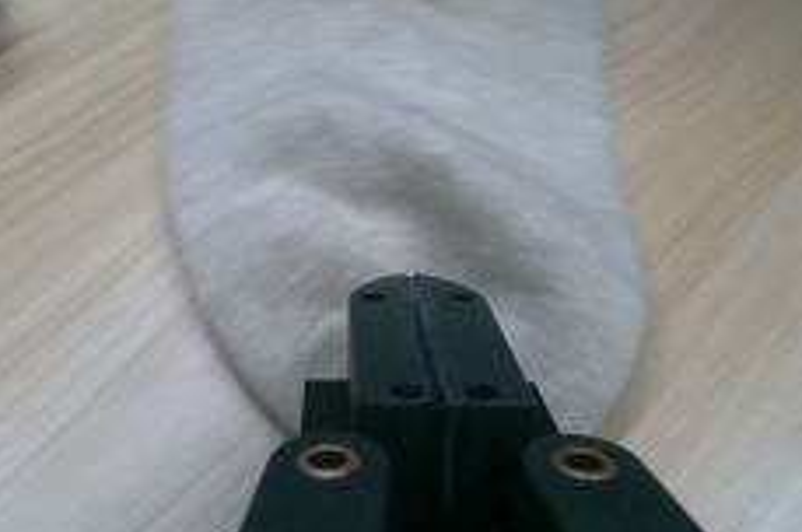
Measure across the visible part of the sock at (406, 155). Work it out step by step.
Real span ≈ 8.0 cm
Opposite edges: (166, 155), (614, 155)
Apparent span = 614 - 166 = 448 px
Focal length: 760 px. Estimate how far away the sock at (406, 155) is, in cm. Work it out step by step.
Distance = focal length * real span / apparent span = 760 * 8.0 / 448 = 13.6 cm
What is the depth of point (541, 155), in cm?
13.2
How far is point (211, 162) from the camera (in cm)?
13.6
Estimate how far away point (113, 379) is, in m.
0.115
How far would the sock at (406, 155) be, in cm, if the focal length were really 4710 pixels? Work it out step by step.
Distance = focal length * real span / apparent span = 4710 * 8.0 / 448 = 84.1 cm
